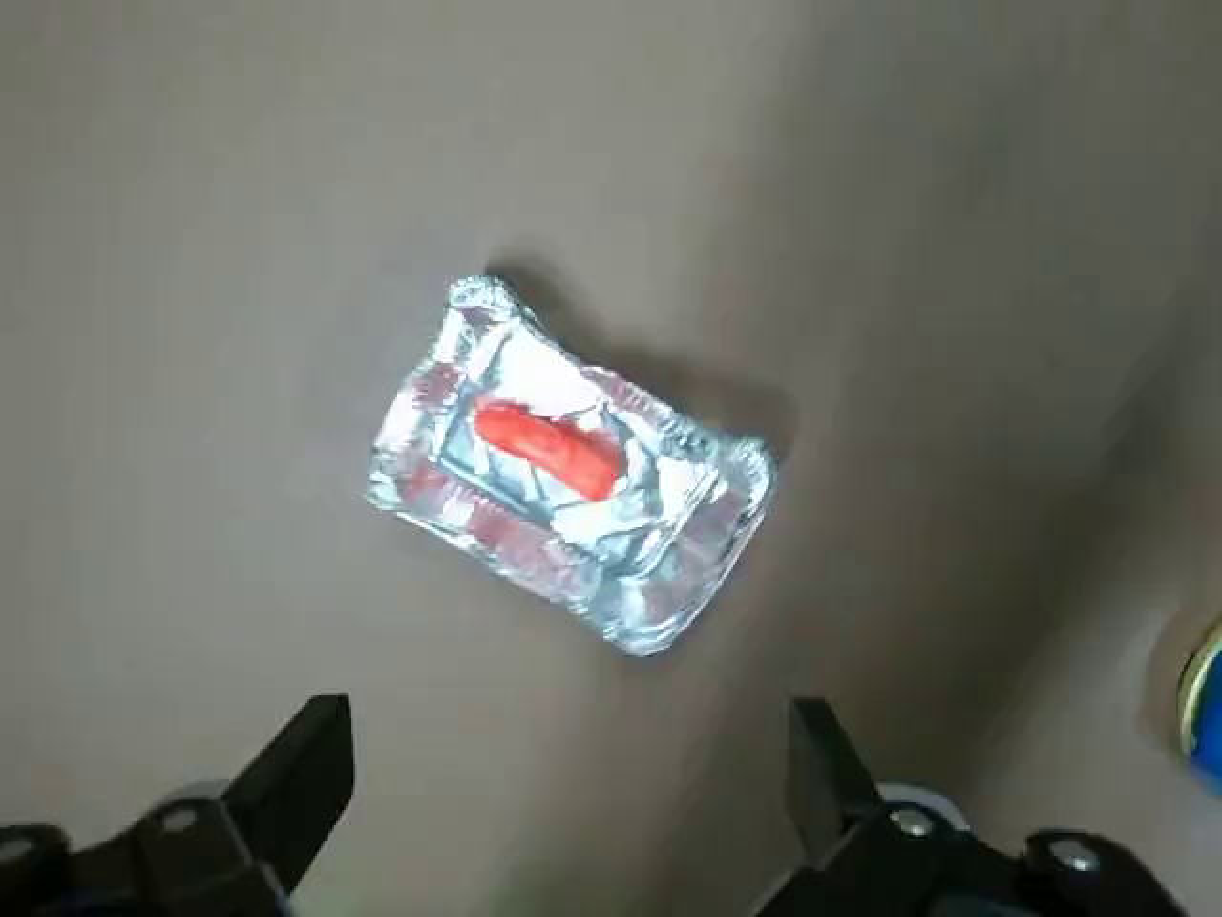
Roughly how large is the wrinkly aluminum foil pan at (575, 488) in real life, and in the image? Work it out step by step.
Physical size: about 22.1 cm
Edges: (409, 376), (732, 565)
Size in the image = sqrt((732 - 409)^2 + (565 - 376)^2) = 374 px
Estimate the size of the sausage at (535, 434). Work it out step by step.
Physical size: about 9.2 cm
Edges: (485, 405), (616, 480)
Size in the image = sqrt((616 - 485)^2 + (480 - 405)^2) = 151 px
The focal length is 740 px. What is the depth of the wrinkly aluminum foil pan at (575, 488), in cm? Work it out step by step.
Depth = focal length * physical size / size in the image = 740 * 22.1 / 374 = 43.7 cm
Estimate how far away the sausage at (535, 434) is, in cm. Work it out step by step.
Depth = focal length * physical size / size in the image = 740 * 9.2 / 151 = 45.1 cm
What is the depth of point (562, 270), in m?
0.450
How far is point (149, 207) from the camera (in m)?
0.439
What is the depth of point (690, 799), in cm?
55.3
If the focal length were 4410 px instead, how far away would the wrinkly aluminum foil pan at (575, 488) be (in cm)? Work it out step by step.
Depth = focal length * physical size / size in the image = 4410 * 22.1 / 374 = 260.6 cm
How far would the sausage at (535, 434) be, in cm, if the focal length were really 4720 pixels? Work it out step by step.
Depth = focal length * physical size / size in the image = 4720 * 9.2 / 151 = 287.6 cm
